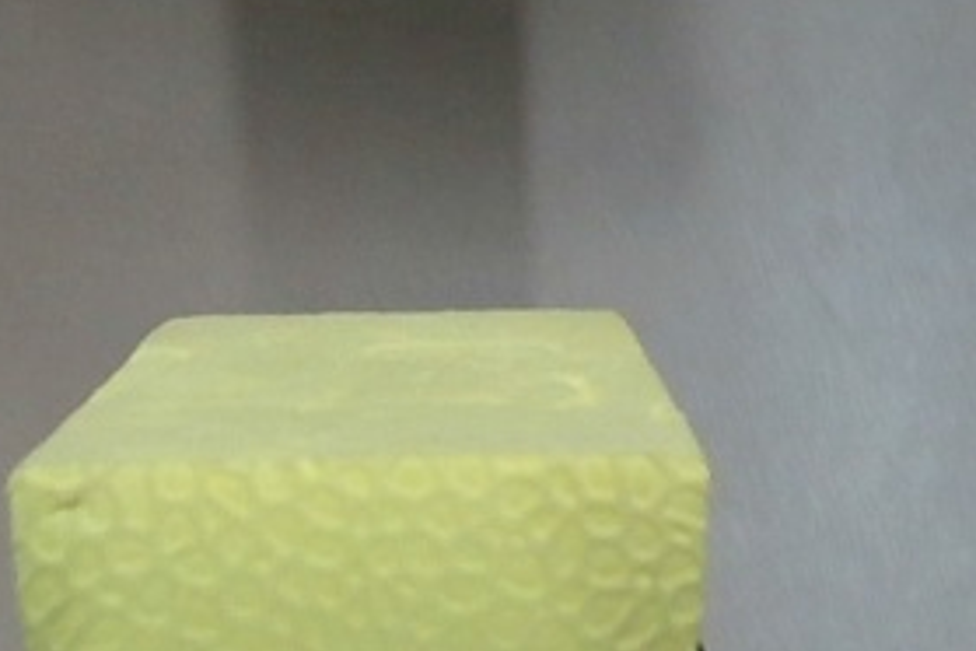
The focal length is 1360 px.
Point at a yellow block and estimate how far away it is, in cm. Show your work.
Location: (369, 572)
Edge pixels: (29, 635), (697, 635)
Size in the image = 697 - 29 = 668 px
Real size ~ 5.5 cm
Depth = focal length * real size / size in the image = 1360 * 5.5 / 668 = 11.2 cm
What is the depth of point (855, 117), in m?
0.283
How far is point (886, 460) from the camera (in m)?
0.293
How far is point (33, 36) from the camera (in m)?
0.303
